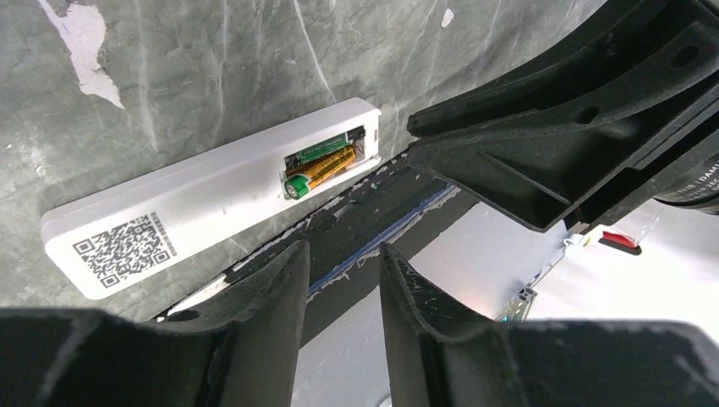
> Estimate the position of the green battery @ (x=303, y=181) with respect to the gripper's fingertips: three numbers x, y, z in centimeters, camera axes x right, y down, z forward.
-2.0, -2.9, 2.1
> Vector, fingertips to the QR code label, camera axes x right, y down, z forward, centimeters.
-8.2, -0.1, -1.0
